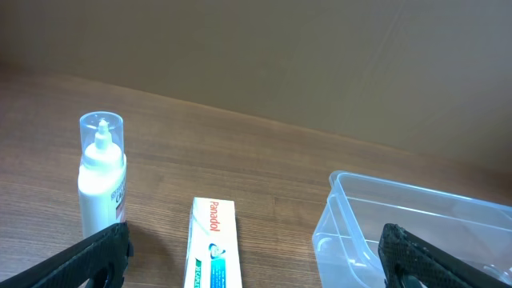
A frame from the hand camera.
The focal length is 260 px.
Q: Please check if the fingers are aligned to the bottle within 0.05 meters. Return a boolean.
A: False
Q: Give the along-axis distance from the fingertip plane to the container at [462, 223]. Reply in plain English.
A: In the gripper's forward direction, the gap from the tips to the container at [462, 223] measures 0.185 meters.
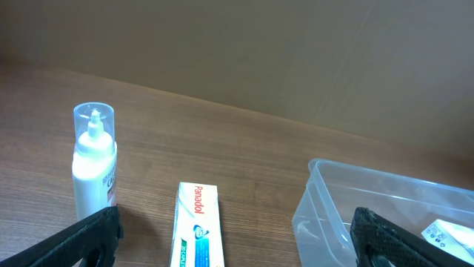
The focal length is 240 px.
Q: Give the along-axis distance from the fingertip plane to the bottle. Reply in plain English.
A: In the gripper's forward direction, the gap from the tips to the bottle measures 0.098 meters.
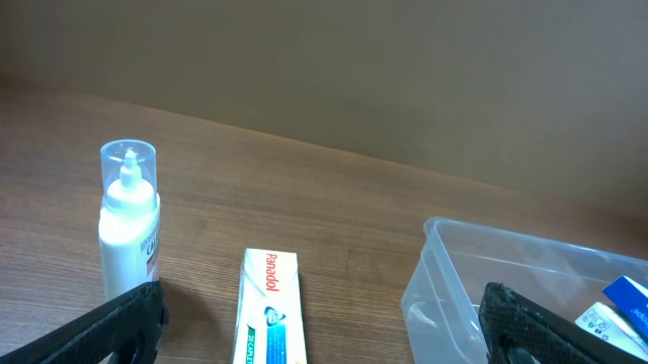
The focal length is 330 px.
Q: Give the along-axis distance from the fingertip plane to the bottle. Reply in plain English.
A: In the gripper's forward direction, the gap from the tips to the bottle measures 0.098 meters.
